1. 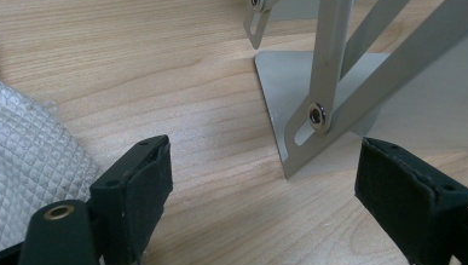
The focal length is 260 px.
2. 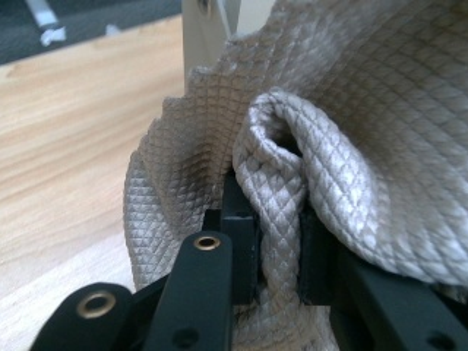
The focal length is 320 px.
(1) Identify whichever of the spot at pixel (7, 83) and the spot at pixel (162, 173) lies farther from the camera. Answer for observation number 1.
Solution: Looking at the spot at pixel (7, 83) and the spot at pixel (162, 173), the one further back is the spot at pixel (7, 83).
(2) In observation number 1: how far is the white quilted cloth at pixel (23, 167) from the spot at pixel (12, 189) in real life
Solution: The distance of the spot at pixel (12, 189) from the white quilted cloth at pixel (23, 167) is about 1 cm.
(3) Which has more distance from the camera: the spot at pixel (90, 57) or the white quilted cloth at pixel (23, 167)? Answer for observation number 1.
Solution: Of the white quilted cloth at pixel (23, 167) and the spot at pixel (90, 57), the more distant from the viewpoint is the spot at pixel (90, 57).
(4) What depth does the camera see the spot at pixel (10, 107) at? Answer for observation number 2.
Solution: The image puts the spot at pixel (10, 107) at a depth of 25 cm.
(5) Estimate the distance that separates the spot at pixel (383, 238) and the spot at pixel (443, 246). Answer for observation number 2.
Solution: The spot at pixel (383, 238) and the spot at pixel (443, 246) are 1 cm apart.
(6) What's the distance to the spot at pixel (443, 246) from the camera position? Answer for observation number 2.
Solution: The z-distance from the camera to the spot at pixel (443, 246) is 6 cm.
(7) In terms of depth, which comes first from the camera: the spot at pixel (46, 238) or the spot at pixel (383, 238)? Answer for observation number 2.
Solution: Of the spot at pixel (46, 238) and the spot at pixel (383, 238), the camera is closer to the spot at pixel (383, 238).
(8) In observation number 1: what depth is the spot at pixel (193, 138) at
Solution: The spot at pixel (193, 138) lies at roughly 14 cm from the camera.
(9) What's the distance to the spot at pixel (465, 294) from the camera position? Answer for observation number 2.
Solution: The estimated depth of the spot at pixel (465, 294) from the camera is 6 cm.
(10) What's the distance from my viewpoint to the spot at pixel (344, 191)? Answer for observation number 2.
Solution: The distance between the camera and the spot at pixel (344, 191) comes out to 7 cm.
